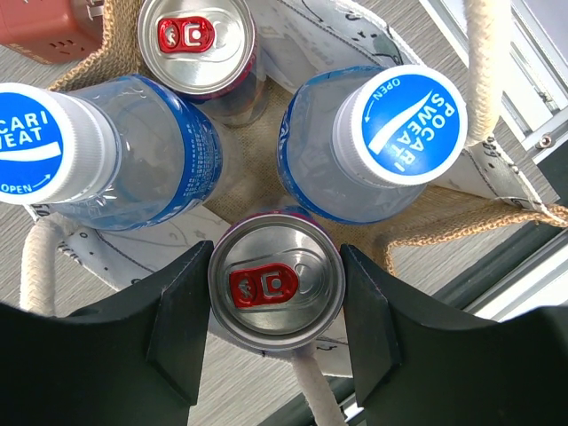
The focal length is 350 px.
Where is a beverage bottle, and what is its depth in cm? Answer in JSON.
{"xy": [119, 155], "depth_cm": 10.5}
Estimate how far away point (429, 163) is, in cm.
8.8
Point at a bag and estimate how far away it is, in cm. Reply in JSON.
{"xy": [311, 37], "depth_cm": 16.9}
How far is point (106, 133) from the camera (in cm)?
9.7
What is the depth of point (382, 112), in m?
0.085
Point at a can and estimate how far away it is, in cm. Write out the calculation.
Pixel: (277, 274)
Edge pixels: (263, 211), (288, 349)
Apparent size = sqrt((288 - 263)**2 + (349 - 211)**2) = 140 px
Real size ~ 5.0 cm
Depth = focal length * real size / apparent size = 350 * 5.0 / 140 = 12.5 cm
